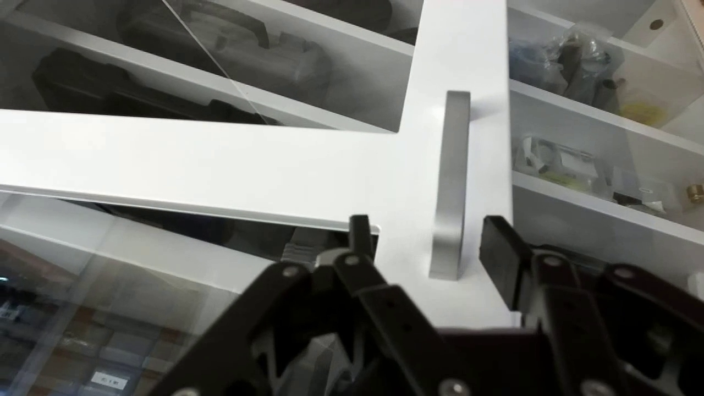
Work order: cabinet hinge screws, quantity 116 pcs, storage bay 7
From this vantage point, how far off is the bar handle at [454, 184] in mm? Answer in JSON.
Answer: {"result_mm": 180}
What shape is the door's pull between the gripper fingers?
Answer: It is a straight, flat bar.
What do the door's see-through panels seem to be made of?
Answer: They seem to be made of glass or clear plastic.
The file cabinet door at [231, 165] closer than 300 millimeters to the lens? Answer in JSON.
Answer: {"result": true}
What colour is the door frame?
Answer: White
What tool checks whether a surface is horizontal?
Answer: A spirit level
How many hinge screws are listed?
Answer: 116 pcs
